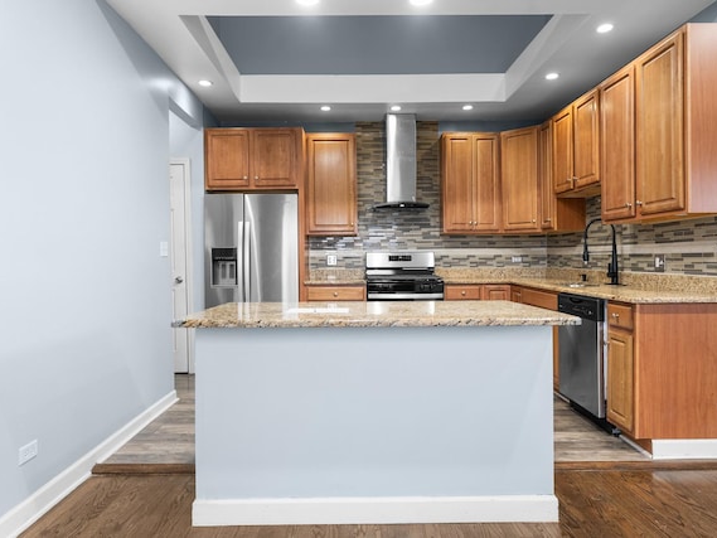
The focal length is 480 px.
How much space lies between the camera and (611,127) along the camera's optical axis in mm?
3283

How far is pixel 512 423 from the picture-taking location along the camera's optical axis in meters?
2.11

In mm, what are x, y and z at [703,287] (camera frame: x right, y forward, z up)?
(2065, 2860, -113)

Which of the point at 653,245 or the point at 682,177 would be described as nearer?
the point at 682,177

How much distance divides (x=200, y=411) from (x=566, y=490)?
1790 millimetres

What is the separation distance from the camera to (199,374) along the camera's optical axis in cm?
209

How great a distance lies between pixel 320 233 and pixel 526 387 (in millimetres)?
3148

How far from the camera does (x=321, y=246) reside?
5.19 meters

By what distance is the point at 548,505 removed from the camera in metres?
2.08

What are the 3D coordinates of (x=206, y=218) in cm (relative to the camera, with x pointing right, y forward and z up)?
(-146, 457, 48)

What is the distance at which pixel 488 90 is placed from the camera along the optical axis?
14.5ft

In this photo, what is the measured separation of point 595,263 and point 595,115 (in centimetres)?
136

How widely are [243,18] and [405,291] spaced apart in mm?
2694

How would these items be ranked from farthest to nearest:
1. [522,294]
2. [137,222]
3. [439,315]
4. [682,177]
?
[522,294] > [137,222] > [682,177] > [439,315]

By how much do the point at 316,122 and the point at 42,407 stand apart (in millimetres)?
3762

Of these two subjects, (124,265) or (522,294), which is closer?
(124,265)

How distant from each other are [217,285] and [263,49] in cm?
213

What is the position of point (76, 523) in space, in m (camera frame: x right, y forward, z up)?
(-1.24, 2.11, -1.12)

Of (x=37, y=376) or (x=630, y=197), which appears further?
(x=630, y=197)

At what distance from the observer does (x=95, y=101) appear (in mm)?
2664

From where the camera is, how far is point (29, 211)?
2.14m

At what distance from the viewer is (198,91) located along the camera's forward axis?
13.6 feet

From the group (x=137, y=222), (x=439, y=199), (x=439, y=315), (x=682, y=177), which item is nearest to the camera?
(x=439, y=315)
